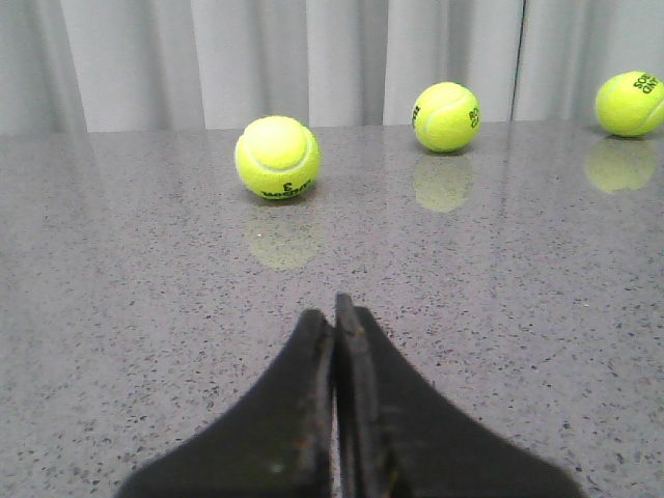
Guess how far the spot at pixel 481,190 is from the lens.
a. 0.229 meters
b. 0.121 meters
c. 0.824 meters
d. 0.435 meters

d

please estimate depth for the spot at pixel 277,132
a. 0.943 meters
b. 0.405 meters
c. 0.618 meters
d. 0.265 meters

b

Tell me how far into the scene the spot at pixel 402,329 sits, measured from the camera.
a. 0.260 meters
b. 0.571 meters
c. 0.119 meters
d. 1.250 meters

a

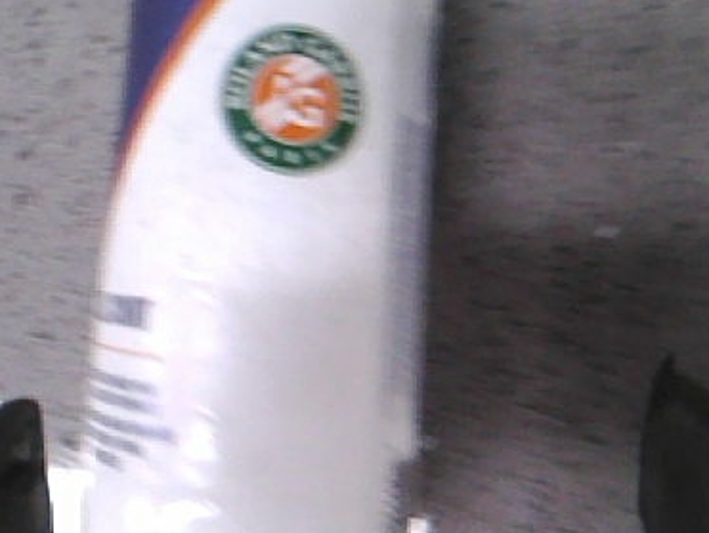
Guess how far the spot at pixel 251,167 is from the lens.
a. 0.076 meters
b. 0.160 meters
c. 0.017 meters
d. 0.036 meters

b

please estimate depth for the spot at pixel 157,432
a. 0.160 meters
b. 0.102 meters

a

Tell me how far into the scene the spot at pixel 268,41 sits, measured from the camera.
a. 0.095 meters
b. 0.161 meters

b

